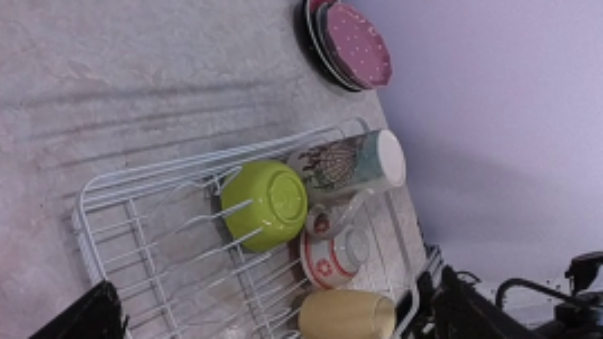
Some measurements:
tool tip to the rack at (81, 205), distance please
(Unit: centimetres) 27.3
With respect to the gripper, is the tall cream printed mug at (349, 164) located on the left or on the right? right
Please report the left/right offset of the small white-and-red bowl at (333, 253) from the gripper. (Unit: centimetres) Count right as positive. 8.0
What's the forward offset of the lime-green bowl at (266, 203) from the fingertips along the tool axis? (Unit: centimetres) 24.7
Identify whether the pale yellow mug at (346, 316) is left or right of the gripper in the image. right
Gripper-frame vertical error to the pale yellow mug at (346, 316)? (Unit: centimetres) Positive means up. -28.6
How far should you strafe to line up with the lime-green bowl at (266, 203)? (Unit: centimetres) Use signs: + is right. -0.6
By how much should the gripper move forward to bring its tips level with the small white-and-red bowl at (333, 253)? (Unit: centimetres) 26.4
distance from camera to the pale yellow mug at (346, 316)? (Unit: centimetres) 38.1
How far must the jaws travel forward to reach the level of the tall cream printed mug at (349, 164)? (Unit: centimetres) 29.9
